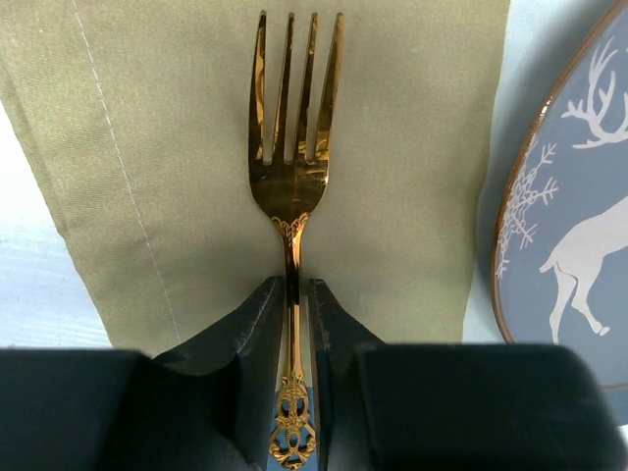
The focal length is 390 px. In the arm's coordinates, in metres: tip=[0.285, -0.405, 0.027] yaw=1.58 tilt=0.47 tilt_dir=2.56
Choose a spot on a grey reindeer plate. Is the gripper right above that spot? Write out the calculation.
Grey reindeer plate: pixel (579, 226)
Going straight down, the gripper lands at: (296, 285)
Error right in the image ~ 0.117 m
Error up in the image ~ 0.017 m
Image right, in the arm's axes = (cos(yaw), sin(yaw)) = (cos(1.58), sin(1.58)) = (-0.009, 1.000)
Image up, in the arm's axes = (-sin(yaw), cos(yaw)) = (-1.000, -0.009)
Move = error right * image right + error up * image up = 0.117 * (-0.009, 1.000) + 0.017 * (-1.000, -0.009) = (-0.018, 0.117) m
Target = tip + move = (0.285, -0.405) + (-0.018, 0.117) = (0.267, -0.288) m
Length of the move = sqrt((-0.018)**2 + 0.117**2) = 0.118 m
Lined up (within 0.02 m)? 0.118 >= 0.02, so no
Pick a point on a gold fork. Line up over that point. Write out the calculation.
Gold fork: pixel (291, 177)
Going straight down, the gripper lands at: (296, 285)
Error right in the image ~ -0.002 m
Error up in the image ~ 0.045 m
Image right, in the arm's axes = (cos(yaw), sin(yaw)) = (cos(1.58), sin(1.58)) = (-0.009, 1.000)
Image up, in the arm's axes = (-sin(yaw), cos(yaw)) = (-1.000, -0.009)
Move = error right * image right + error up * image up = -0.002 * (-0.009, 1.000) + 0.045 * (-1.000, -0.009) = (-0.045, -0.002) m
Target = tip + move = (0.285, -0.405) + (-0.045, -0.002) = (0.240, -0.407) m
Length of the move = sqrt((-0.045)**2 + (-0.002)**2) = 0.045 m
Lined up before moving (within 0.02 m)? 0.045 >= 0.02, so no
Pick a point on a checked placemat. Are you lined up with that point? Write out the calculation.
Checked placemat: pixel (148, 147)
Going straight down, the gripper lands at: (296, 285)
Error right in the image ~ -0.043 m
Error up in the image ~ 0.057 m
Image right, in the arm's axes = (cos(yaw), sin(yaw)) = (cos(1.58), sin(1.58)) = (-0.009, 1.000)
Image up, in the arm's axes = (-sin(yaw), cos(yaw)) = (-1.000, -0.009)
Move = error right * image right + error up * image up = -0.043 * (-0.009, 1.000) + 0.057 * (-1.000, -0.009) = (-0.057, -0.044) m
Target = tip + move = (0.285, -0.405) + (-0.057, -0.044) = (0.228, -0.449) m
Length of the move = sqrt((-0.057)**2 + (-0.044)**2) = 0.072 m
Lined up (within 0.02 m)? 0.072 >= 0.02, so no
